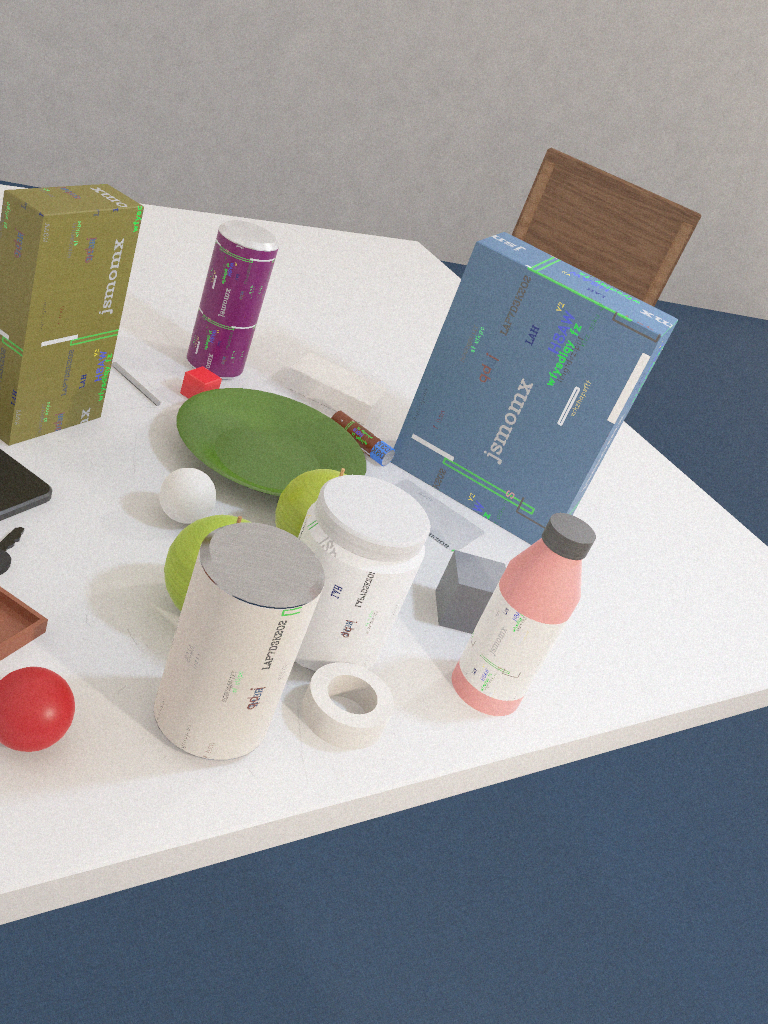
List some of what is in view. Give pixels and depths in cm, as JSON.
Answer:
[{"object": "can", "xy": [236, 639], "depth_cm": 48.9}, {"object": "battery", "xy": [366, 439], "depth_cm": 86.5}]

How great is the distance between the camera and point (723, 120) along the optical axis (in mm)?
4373

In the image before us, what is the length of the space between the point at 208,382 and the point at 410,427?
6.98 inches

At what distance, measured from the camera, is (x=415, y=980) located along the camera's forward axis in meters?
1.452

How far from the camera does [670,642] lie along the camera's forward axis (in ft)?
2.599

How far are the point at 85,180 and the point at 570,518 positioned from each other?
330.7cm

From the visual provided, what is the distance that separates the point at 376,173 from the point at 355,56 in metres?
0.454

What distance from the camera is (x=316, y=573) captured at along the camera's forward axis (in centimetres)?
50.5

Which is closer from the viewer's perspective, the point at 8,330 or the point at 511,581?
the point at 511,581

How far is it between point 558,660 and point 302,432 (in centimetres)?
29.6

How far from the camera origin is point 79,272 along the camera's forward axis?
2.202ft

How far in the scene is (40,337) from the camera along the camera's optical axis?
0.675 metres

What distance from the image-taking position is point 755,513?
3.210 meters

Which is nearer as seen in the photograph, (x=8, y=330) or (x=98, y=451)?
(x=8, y=330)

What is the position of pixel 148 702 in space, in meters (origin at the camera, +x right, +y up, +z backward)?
(-0.134, -0.109, -0.560)

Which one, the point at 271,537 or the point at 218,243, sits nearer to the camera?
the point at 271,537

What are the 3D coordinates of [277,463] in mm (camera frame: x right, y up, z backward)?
(-87, 40, -805)

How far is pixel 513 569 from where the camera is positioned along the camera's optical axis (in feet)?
2.001
